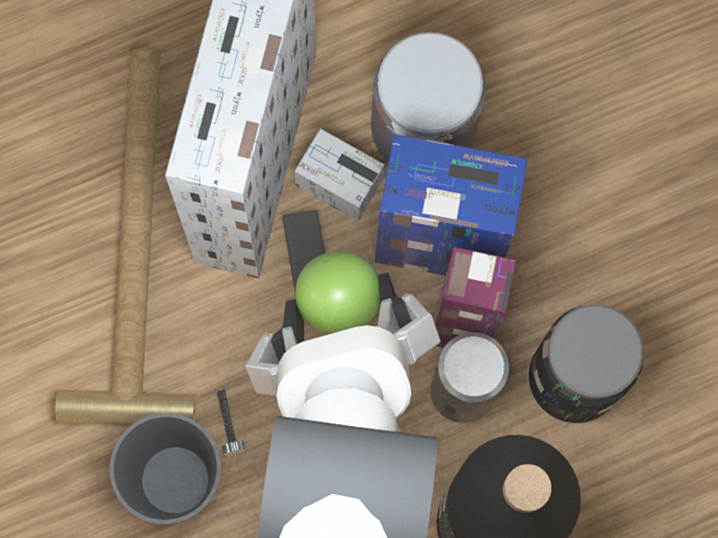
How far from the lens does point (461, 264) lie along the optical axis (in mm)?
1416

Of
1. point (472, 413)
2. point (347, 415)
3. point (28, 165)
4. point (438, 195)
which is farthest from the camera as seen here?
point (28, 165)

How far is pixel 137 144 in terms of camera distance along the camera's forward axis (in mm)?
1615

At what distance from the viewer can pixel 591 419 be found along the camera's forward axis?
5.171 ft

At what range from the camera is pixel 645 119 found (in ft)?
5.415

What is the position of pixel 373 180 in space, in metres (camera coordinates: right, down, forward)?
(0.012, -0.071, 1.585)

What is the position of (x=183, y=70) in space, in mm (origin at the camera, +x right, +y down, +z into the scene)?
(-148, -167, 1655)

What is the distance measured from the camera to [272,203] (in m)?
1.577

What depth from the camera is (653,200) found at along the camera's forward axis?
1637 mm

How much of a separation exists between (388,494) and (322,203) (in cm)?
54.1

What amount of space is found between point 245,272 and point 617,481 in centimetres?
34.7

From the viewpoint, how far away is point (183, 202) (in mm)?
1402

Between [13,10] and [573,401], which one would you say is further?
[13,10]

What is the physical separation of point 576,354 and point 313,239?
0.260 metres

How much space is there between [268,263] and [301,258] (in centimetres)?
3.2

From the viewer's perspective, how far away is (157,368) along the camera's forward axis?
5.259 ft
